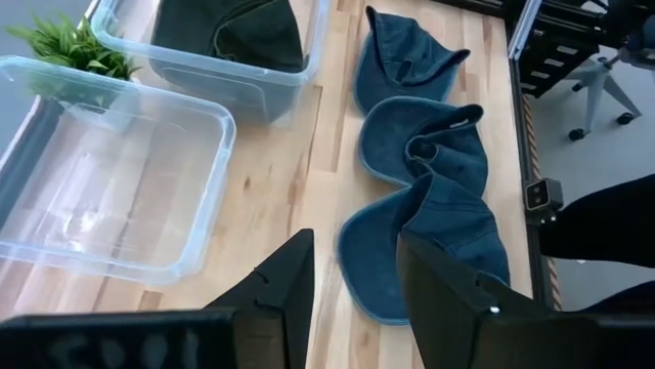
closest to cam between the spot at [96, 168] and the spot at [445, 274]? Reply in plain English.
The spot at [445, 274] is in front.
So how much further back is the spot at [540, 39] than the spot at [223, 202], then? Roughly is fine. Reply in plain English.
25 centimeters.
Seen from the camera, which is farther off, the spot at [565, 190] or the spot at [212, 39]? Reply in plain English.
I'd go with the spot at [565, 190].
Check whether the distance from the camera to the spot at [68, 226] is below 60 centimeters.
Yes.
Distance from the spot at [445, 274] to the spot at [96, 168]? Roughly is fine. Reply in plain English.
Around 51 centimeters, point to point.
